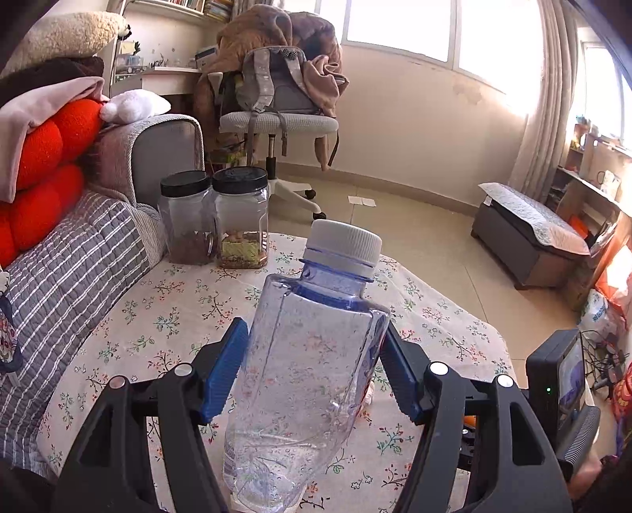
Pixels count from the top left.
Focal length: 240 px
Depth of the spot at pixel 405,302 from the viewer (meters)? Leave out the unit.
0.403

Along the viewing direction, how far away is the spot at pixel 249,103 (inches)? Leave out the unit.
32.0

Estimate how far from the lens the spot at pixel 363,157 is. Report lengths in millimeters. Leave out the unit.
1628

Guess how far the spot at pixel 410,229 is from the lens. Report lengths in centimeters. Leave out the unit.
124.3

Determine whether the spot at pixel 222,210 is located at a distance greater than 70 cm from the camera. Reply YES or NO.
NO

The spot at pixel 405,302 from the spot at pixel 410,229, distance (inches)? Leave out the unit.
37.5

